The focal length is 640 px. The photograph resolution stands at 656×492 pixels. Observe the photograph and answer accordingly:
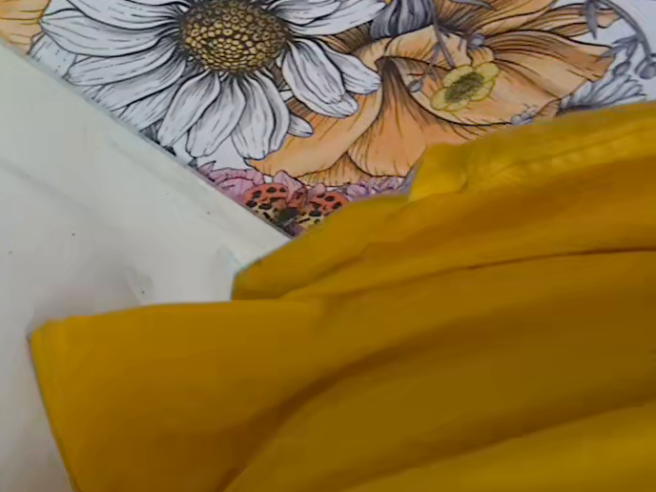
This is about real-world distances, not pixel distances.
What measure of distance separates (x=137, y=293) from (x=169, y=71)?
223 millimetres

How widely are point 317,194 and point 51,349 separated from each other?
0.477m

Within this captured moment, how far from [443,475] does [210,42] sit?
1.524 feet

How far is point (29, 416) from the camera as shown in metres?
0.385

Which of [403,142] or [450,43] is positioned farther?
[403,142]

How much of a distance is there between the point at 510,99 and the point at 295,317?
50.1cm

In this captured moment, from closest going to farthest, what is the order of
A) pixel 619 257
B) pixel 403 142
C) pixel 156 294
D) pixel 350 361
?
pixel 619 257 → pixel 350 361 → pixel 156 294 → pixel 403 142

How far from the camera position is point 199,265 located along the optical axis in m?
0.633

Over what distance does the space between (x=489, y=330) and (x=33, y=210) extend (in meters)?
0.326

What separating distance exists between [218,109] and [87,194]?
20.4 centimetres

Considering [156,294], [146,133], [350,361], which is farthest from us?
[146,133]

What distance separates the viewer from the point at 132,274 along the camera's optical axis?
1.758 feet

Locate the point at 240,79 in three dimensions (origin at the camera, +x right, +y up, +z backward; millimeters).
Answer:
(-89, 159, -658)

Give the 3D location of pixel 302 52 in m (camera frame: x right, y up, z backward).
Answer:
(-0.029, 0.177, -0.653)

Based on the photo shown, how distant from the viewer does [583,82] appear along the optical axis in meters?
0.778

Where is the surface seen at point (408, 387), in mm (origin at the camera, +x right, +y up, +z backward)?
(31, -59, -317)

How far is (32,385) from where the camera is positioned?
39.6cm

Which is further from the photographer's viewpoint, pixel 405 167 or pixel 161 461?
pixel 405 167

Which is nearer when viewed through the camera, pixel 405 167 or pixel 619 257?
pixel 619 257

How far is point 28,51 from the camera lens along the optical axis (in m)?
0.561

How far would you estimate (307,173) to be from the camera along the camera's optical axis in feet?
2.603

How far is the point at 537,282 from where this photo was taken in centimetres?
32.7

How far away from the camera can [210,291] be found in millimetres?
631
